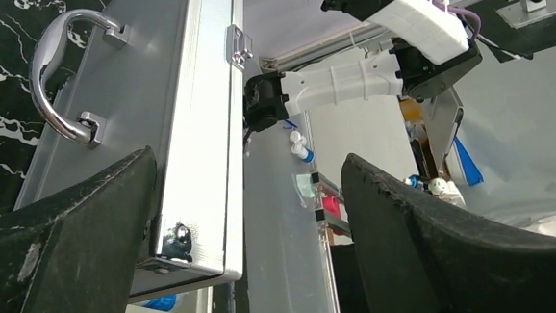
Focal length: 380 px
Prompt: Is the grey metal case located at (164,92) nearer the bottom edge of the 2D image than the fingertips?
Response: no

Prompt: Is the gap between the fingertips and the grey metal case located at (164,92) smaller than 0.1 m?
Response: yes

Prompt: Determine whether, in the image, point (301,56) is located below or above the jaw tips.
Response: above

